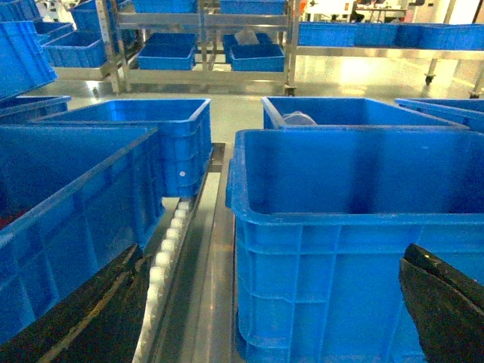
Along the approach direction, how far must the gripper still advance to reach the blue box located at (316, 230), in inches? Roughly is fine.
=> About 4 in, forward only.
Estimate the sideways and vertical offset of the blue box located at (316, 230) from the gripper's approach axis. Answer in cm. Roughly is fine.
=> In gripper coordinates, pointing the fingers straight at the blue box located at (316, 230) calls for a shift of 4 cm right and 7 cm down.
